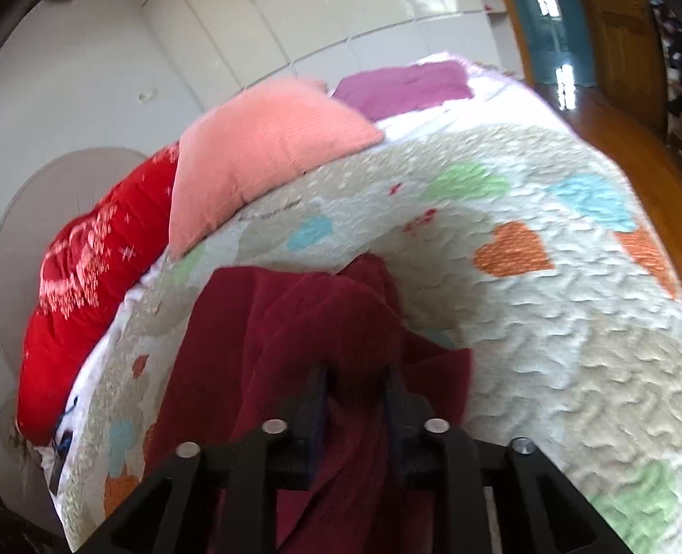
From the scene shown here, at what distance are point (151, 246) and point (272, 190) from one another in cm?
34.1

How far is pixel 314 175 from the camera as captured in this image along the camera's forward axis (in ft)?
1.406

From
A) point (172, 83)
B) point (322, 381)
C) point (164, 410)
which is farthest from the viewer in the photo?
point (172, 83)

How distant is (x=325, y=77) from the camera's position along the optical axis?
156.9 cm

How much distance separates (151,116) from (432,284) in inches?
86.38

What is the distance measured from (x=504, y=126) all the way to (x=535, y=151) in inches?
3.60

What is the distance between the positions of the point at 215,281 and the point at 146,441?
205 millimetres

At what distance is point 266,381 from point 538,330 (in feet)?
0.534

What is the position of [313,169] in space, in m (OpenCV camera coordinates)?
(-0.044, -0.174, 0.438)

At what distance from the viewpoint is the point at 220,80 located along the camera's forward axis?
1.649m

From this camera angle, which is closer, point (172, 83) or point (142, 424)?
point (142, 424)

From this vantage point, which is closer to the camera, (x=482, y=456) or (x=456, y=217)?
(x=482, y=456)

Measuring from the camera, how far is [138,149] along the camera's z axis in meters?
1.393

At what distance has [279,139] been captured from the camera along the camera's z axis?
1.322ft

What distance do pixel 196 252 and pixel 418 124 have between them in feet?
1.414

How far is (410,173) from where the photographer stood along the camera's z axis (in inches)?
12.78

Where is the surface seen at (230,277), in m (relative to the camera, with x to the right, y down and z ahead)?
(-0.101, -0.001, 0.248)

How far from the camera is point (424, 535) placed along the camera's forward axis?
0.092 m

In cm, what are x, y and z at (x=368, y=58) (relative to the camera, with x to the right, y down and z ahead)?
(15.9, -138.5, 142.1)

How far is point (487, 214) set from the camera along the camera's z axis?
0.226m

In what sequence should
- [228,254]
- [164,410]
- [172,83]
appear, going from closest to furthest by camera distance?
[164,410]
[228,254]
[172,83]

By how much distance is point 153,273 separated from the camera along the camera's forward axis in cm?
54.9

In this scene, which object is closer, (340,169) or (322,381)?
(322,381)
